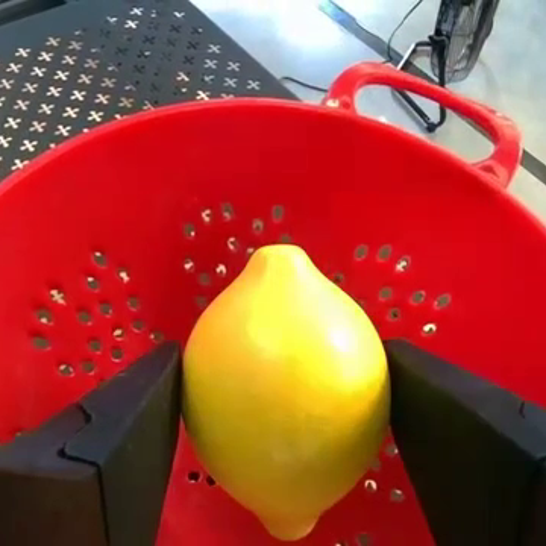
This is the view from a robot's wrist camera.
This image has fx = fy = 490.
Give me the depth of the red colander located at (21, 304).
124 mm, roughly.
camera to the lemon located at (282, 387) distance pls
92 mm or so.
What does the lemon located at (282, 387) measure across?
Around 46 mm, I'd say.
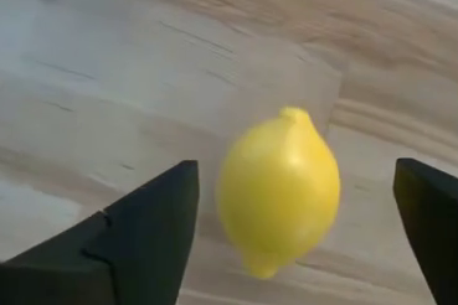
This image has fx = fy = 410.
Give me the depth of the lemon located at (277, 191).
130 mm, roughly.
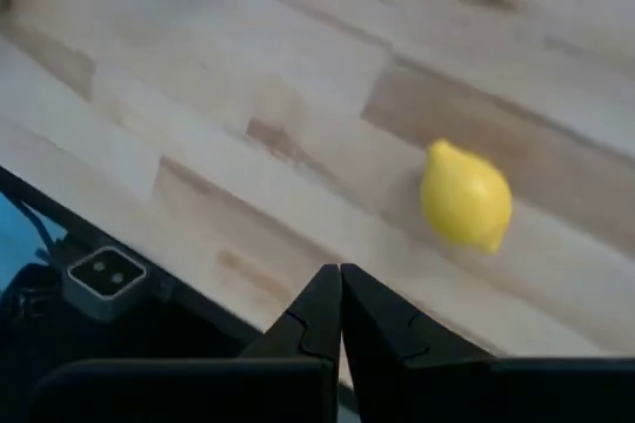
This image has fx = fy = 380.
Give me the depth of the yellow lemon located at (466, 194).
189 mm, roughly.
